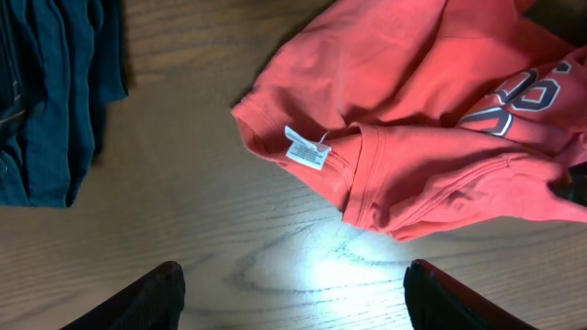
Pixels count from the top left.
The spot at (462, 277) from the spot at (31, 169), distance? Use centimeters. 41.2 cm
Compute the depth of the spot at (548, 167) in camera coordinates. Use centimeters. 25.5 cm
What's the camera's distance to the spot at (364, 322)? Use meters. 0.335 m
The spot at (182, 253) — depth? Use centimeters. 32.6 cm
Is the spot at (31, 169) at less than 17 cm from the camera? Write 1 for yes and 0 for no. 0
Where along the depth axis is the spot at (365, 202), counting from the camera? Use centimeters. 29.6 cm
